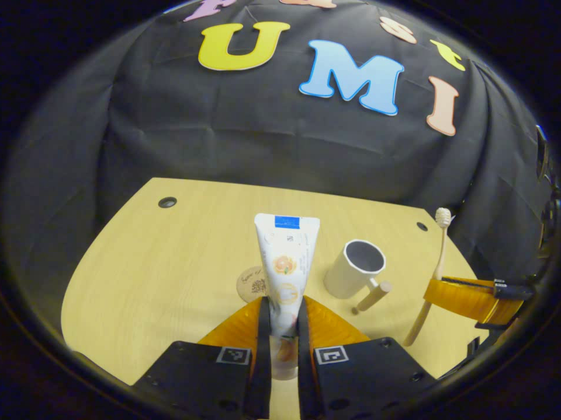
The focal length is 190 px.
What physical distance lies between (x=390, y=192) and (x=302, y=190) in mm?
438

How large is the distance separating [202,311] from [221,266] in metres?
0.120

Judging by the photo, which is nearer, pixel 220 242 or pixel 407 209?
pixel 220 242

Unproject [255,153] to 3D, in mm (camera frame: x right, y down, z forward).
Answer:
(-100, -255, 703)

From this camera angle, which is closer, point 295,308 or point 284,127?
point 295,308

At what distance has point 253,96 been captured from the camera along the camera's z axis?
56.6 cm

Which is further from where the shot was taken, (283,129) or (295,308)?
(283,129)

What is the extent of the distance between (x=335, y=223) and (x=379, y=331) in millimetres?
370

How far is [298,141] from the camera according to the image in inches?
26.65

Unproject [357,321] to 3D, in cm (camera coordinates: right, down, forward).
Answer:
(14.7, 23.9, 27.4)

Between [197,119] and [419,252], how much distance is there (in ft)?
3.154

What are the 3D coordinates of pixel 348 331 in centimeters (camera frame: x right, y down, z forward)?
(4.0, 8.0, 8.3)

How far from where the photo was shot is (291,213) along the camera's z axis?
561 millimetres

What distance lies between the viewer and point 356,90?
21.01 inches

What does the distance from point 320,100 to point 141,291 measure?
0.829 m

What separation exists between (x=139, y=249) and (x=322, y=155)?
71.3cm

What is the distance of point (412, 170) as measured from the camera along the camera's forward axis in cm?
70.6

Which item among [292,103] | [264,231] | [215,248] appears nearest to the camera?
[264,231]

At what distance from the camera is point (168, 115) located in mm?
579

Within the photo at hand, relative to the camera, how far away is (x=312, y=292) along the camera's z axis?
0.332 meters

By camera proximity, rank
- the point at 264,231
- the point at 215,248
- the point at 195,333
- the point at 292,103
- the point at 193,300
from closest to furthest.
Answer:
1. the point at 264,231
2. the point at 195,333
3. the point at 193,300
4. the point at 215,248
5. the point at 292,103

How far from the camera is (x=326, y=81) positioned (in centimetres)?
52.4

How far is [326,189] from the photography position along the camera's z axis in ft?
2.628
